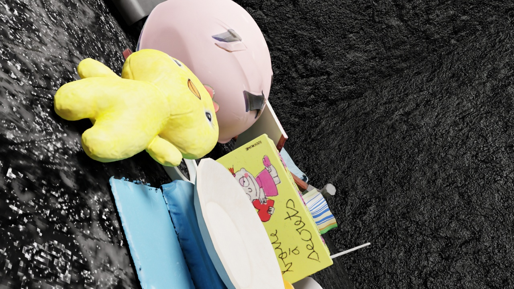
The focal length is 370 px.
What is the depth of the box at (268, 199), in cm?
58.8
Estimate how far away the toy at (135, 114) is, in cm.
37.9
